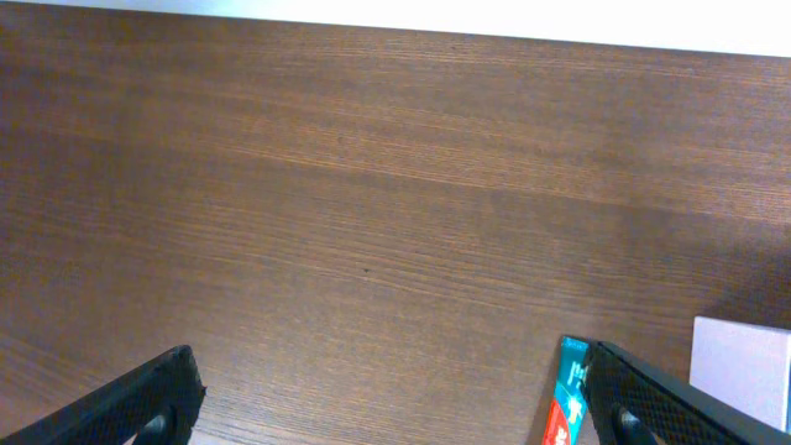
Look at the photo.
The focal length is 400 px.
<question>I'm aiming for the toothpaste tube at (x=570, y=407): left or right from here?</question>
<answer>right</answer>
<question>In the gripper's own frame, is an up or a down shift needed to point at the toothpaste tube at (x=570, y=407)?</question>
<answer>down</answer>
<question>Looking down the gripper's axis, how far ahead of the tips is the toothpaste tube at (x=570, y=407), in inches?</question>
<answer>6.0</answer>
